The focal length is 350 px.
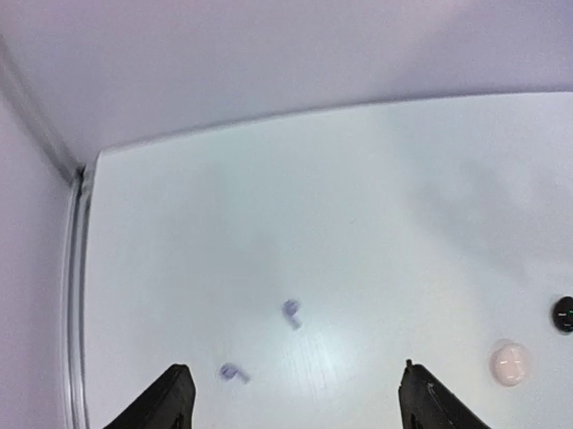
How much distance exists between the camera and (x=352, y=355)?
1.152 feet

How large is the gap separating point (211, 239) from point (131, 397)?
0.708ft

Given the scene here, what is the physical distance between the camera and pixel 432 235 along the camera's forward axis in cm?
42.1

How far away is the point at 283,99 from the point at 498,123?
0.38 meters

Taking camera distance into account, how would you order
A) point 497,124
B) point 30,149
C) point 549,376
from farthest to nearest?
point 497,124, point 30,149, point 549,376

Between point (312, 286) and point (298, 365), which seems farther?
point (312, 286)

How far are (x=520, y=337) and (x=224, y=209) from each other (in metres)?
0.41

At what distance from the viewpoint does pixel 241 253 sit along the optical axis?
418 mm

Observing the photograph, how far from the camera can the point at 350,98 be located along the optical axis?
1.780 ft

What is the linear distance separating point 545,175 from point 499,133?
11.0 cm

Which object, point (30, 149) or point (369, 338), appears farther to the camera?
point (30, 149)

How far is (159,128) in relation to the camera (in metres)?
0.51

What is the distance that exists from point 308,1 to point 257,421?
1.603 ft

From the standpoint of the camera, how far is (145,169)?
49.1cm

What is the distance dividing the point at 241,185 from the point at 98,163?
24.8cm

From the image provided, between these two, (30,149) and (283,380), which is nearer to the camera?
(283,380)

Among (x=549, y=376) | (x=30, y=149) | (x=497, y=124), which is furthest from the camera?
(x=497, y=124)

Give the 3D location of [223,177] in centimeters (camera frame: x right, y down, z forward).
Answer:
(-8.7, -5.1, 47.7)

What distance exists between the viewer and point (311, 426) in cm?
31.4

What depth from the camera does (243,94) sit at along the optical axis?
19.35 inches

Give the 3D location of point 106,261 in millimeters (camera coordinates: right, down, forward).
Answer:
(-235, 63, 416)

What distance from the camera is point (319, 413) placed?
32.2cm

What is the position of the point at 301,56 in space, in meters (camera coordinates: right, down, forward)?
(0.020, -0.221, 0.454)
